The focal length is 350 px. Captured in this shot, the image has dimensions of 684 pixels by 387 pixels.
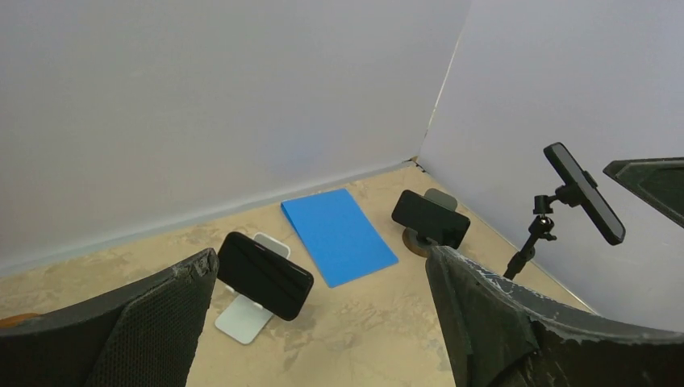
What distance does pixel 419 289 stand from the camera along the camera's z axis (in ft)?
2.132

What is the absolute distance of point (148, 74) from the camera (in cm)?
48.7

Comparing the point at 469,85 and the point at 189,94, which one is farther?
the point at 469,85

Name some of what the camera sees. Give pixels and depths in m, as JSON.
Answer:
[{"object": "low stand", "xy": [414, 241], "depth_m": 0.733}, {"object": "blue mat", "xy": [339, 235], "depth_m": 0.711}, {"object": "thin pole stand", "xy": [532, 234], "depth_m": 0.522}, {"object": "white stand", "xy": [240, 321], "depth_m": 0.532}]

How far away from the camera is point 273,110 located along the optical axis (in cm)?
64.7

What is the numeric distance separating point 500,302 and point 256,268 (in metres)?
0.452

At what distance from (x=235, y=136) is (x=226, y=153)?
39mm

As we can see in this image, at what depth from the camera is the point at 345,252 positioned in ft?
2.241

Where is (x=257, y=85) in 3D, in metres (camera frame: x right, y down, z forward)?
(-0.155, -0.192, 0.598)

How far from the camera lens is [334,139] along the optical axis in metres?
0.792

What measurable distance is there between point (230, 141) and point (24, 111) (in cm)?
27.8

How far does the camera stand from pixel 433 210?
68.1 centimetres

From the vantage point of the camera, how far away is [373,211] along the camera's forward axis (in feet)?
2.630

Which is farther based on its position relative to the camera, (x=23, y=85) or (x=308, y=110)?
(x=308, y=110)

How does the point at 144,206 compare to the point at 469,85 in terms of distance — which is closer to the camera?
the point at 144,206

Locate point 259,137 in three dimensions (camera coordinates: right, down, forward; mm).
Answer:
(-169, -114, 666)

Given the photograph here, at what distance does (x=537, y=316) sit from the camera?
0.077 m

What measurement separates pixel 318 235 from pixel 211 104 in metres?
0.312
